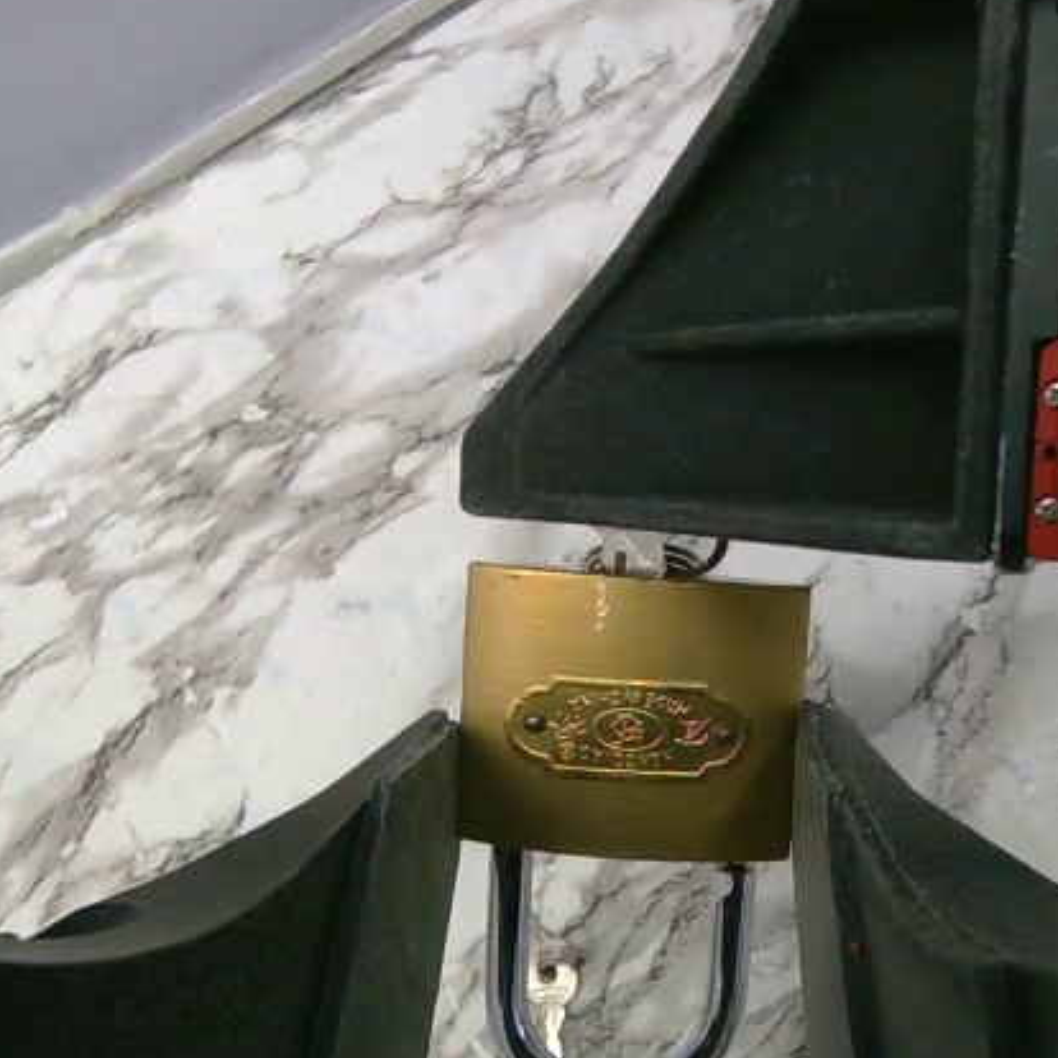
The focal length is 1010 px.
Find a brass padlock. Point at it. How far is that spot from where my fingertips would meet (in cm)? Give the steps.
Where the fingertips would meet: at (627, 733), depth ≈ 14.9 cm
Brass padlock: at (629, 704), depth ≈ 13.4 cm
Ahead = object depth - fingertip depth = 13.4 - 14.9 = -1.5 cm
Right of the fingertips ≈ 0.1 cm
Down from the fingertips ≈ -0.6 cm
Distance = √(ahead² + right² + down²) = √((-1.5)² + 0.1² + (-0.6)²) = 1.6 cm
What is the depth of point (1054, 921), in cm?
7.2
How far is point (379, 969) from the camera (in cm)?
9.5
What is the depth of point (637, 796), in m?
0.136
